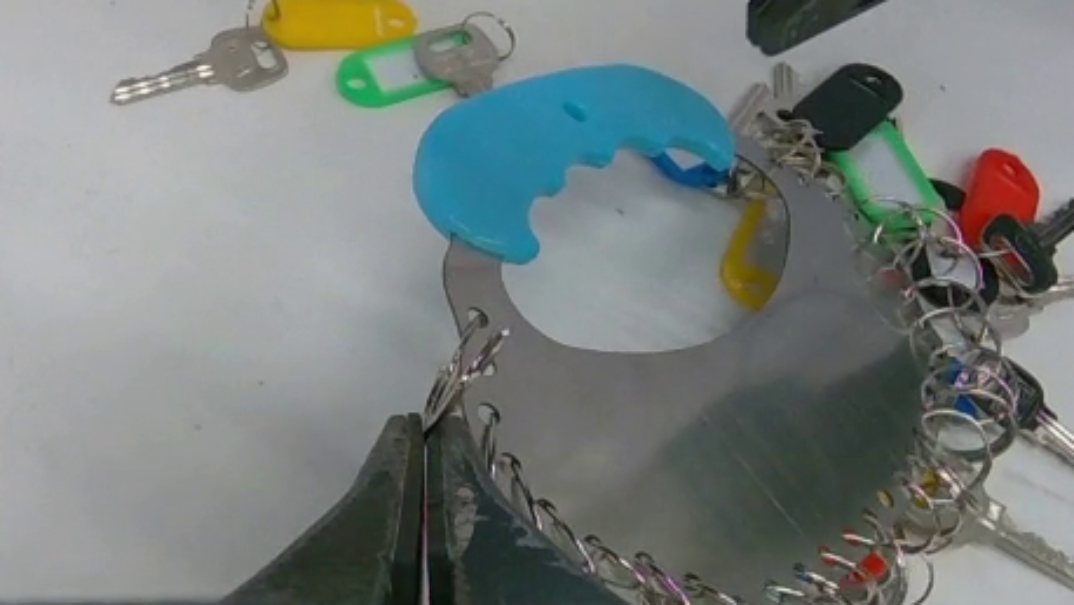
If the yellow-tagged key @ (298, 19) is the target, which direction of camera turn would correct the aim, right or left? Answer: left
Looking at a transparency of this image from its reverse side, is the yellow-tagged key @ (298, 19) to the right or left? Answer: right
